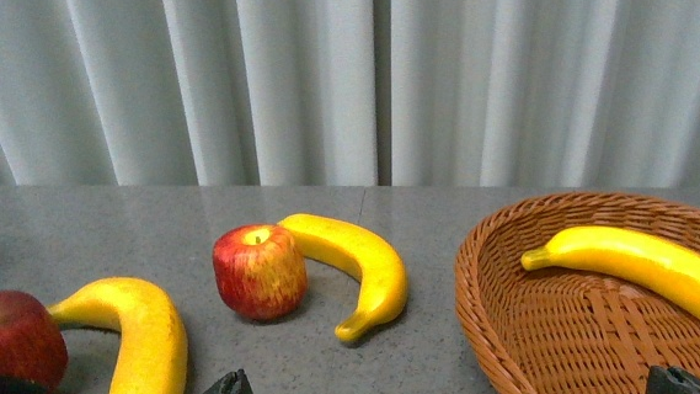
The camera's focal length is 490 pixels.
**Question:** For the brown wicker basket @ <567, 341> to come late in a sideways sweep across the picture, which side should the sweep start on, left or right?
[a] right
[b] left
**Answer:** b

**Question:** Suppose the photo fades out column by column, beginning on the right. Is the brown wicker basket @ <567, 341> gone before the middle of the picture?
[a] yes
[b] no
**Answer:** a

